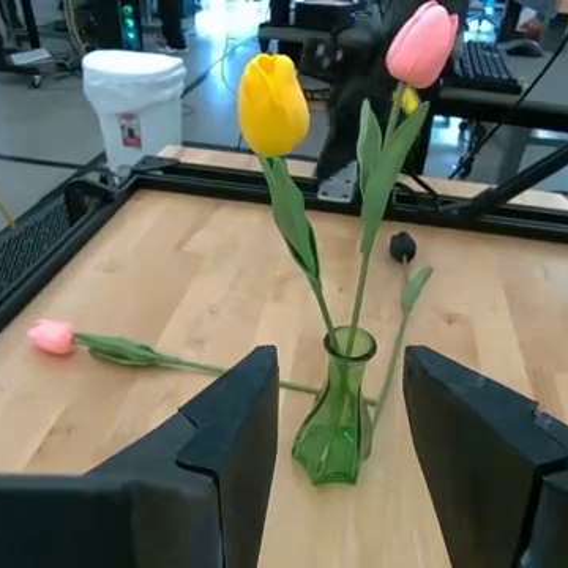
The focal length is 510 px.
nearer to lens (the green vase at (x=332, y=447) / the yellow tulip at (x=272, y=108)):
The yellow tulip
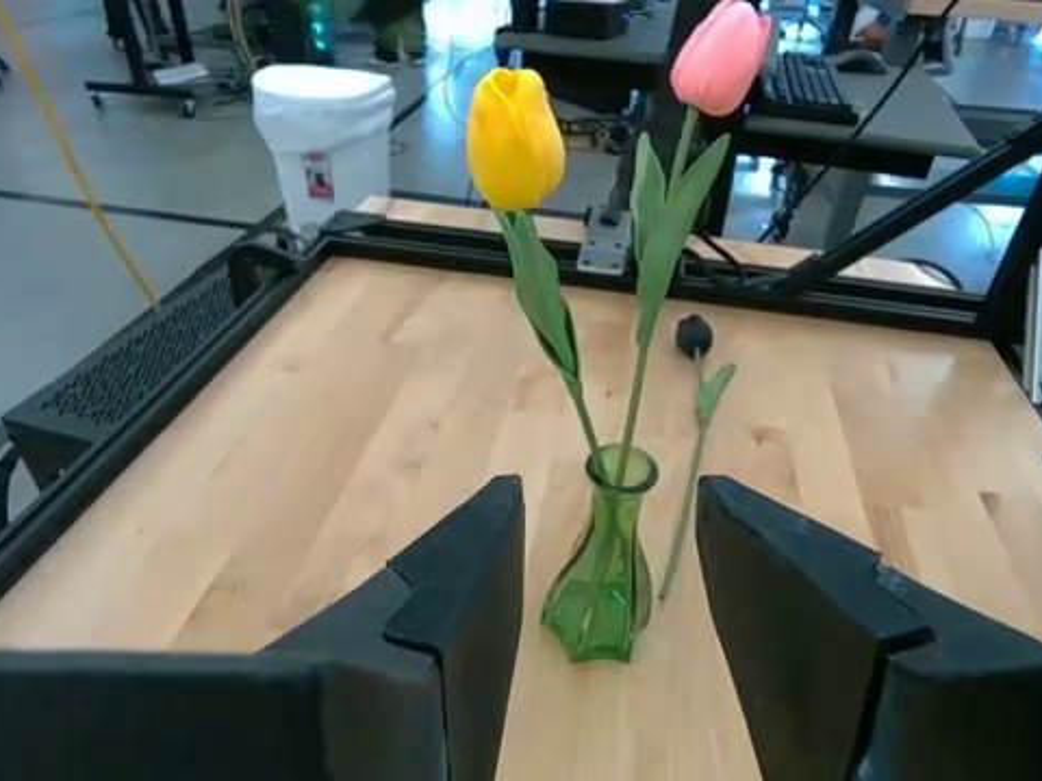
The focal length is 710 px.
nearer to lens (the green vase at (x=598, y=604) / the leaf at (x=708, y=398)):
The green vase
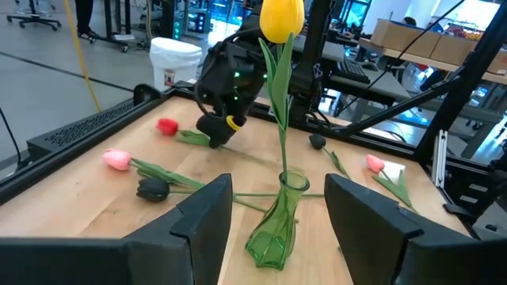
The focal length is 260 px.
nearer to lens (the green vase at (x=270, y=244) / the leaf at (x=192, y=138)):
The green vase
